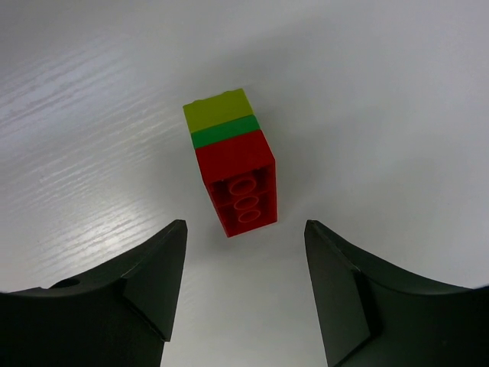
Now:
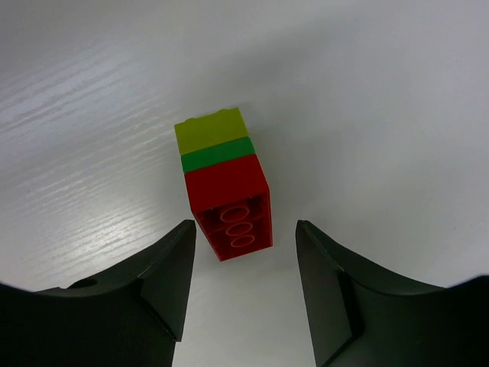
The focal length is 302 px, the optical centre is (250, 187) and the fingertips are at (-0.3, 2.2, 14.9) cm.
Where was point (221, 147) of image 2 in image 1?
[229, 124]
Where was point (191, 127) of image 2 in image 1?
[199, 107]
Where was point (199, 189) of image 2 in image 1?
[210, 162]
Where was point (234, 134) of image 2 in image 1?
[240, 112]
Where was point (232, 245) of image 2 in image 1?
[239, 220]
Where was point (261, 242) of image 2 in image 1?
[266, 218]
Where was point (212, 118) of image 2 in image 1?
[218, 99]
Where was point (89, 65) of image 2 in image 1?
[97, 53]
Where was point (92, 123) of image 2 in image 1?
[102, 109]
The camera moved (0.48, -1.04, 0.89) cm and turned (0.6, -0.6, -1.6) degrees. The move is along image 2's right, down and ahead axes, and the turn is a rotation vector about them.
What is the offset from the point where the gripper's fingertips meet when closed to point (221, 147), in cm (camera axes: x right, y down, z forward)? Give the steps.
Match in image 1: (229, 124)
Lens distortion: small
With the camera's turn undone = (229, 124) rotated by (-0.6, 0.6, 1.6) degrees = (234, 127)
Parallax in y = 127 − 147 = -20 px
Pixels from centre = 127 − 187 = -60 px
Depth = (focal length × move down − pixels from centre × move ahead) ÷ parallax = (302 × (-1.04) − (-60) × 0.89) ÷ (-20) = (-314.08 − (-53.4)) ÷ (-20) = -260.68 ÷ (-20) = 13.0 cm
Right of the camera = (x − centre x) × depth ÷ focal length = (221 − 250) × 13.0 ÷ 302 = -1.2 cm
Down from the camera = (y − centre y) × depth ÷ focal length = (147 − 187) × 13.0 ÷ 302 = -1.7 cm
Offset = (right, down, depth) − fingertips = (-1.2, -1.7, 13.0) − (-0.3, 2.2, 14.9) = (-0.9, -3.9, -1.9) cm
Between the fingers? no
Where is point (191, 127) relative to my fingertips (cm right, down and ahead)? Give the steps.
Match in image 1: (199, 107)
Lens distortion: small
With the camera's turn undone = (199, 107) rotated by (-0.6, 0.6, 1.6) degrees = (205, 109)
Parallax in y = 109 − 127 = -18 px
Pixels from centre = 109 − 187 = -78 px
Depth = (focal length × move down − pixels from centre × move ahead) ÷ parallax = (302 × (-1.04) − (-78) × 0.89) ÷ (-18) = (-314.08 − (-69.42)) ÷ (-18) = -244.66 ÷ (-18) = 13.6 cm
Right of the camera = (x − centre x) × depth ÷ focal length = (191 − 250) × 13.6 ÷ 302 = -2.7 cm
Down from the camera = (y − centre y) × depth ÷ focal length = (127 − 187) × 13.6 ÷ 302 = -2.7 cm
Offset = (right, down, depth) − fingertips = (-2.7, -2.7, 13.6) − (-0.3, 2.2, 14.9) = (-2.4, -4.9, -1.3) cm
Between the fingers? no
